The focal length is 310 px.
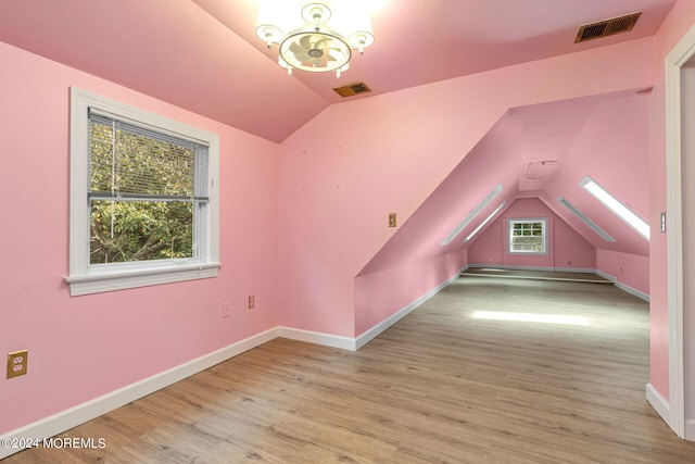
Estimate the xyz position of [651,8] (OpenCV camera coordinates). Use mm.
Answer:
(1594, -1175, 1638)

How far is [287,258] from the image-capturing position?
322 centimetres

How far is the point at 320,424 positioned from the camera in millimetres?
1789

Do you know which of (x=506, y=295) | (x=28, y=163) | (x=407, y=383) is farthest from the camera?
(x=506, y=295)

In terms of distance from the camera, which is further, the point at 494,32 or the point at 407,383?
the point at 407,383

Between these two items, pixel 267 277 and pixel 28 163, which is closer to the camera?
pixel 28 163

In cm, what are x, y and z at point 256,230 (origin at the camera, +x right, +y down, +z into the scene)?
(-87, -1, 300)

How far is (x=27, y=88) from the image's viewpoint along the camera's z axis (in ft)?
5.25

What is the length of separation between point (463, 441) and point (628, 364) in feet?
6.47

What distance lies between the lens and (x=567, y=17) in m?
1.71

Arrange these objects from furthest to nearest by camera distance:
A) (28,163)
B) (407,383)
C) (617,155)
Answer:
1. (617,155)
2. (407,383)
3. (28,163)

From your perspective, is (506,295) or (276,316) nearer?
(276,316)

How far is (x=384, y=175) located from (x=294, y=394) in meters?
1.82

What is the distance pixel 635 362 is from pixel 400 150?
2676 millimetres

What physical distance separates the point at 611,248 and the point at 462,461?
7.14 metres

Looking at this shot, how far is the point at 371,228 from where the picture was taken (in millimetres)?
2775

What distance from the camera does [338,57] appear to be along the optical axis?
1475 millimetres

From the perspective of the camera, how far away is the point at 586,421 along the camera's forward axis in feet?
5.94

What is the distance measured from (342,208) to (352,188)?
0.20 metres

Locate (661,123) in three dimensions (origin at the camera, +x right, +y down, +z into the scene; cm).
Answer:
(180, -62, 179)

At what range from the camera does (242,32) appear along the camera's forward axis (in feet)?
6.04

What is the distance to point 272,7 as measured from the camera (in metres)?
1.38

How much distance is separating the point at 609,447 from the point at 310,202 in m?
2.65
